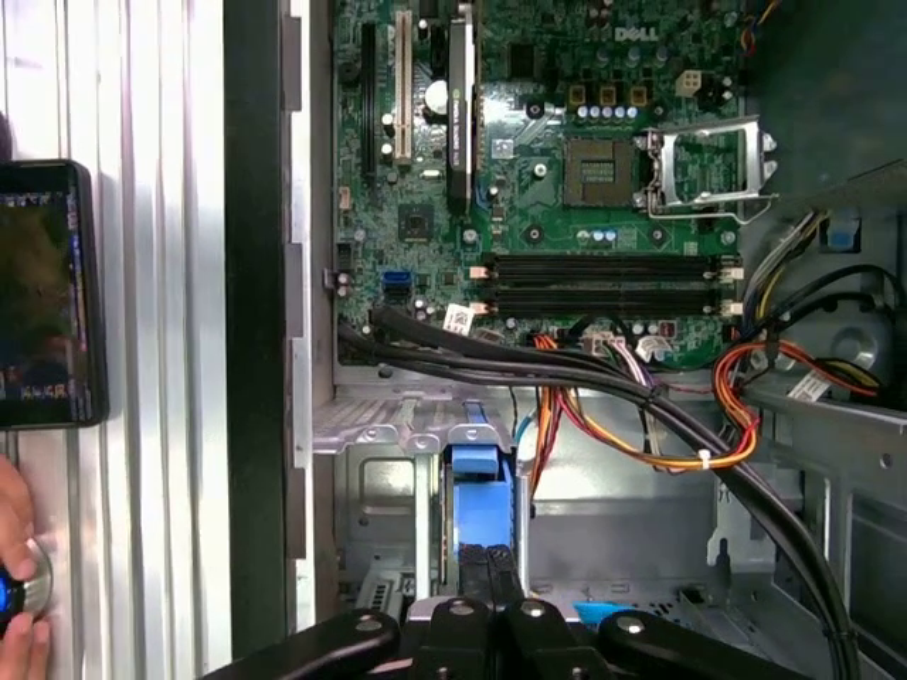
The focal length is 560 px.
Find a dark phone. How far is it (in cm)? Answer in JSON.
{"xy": [50, 292], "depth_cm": 34.4}
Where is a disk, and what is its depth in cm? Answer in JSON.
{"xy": [474, 497], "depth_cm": 20.2}
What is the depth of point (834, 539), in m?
0.253
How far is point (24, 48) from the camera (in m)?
0.351
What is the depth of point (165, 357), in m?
0.358
